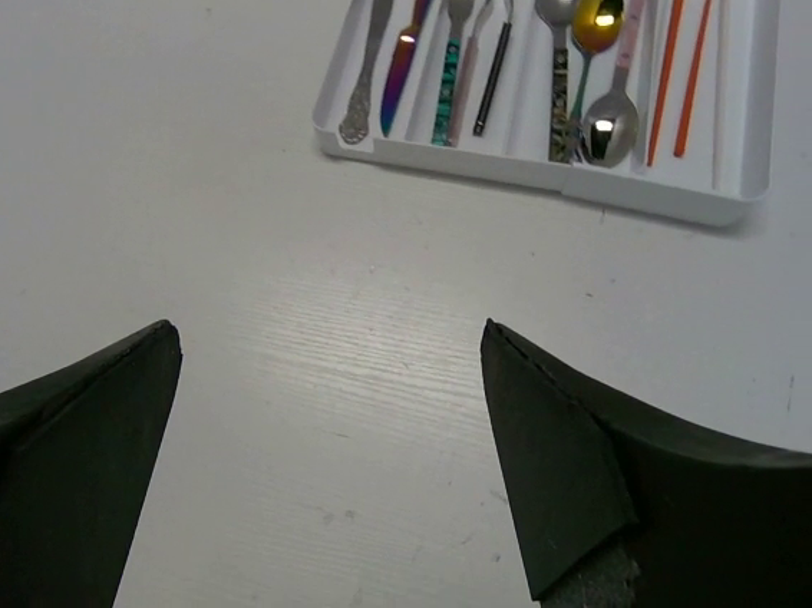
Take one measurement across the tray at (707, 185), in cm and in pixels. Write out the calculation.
Actual size ≈ 36.0 cm
Edges: (341, 35), (774, 83)
Apparent size = √((774 − 341)² + (83 − 35)²) = 436 px
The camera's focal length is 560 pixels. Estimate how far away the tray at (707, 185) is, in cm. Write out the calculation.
Depth = focal length × actual size ÷ apparent size = 560 × 36.0 ÷ 436 = 46.2 cm
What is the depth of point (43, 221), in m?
0.500
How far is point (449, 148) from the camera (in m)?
0.438
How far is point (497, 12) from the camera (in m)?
0.518
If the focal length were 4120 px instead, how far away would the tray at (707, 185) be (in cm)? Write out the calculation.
Depth = focal length × actual size ÷ apparent size = 4120 × 36.0 ÷ 436 = 340.2 cm
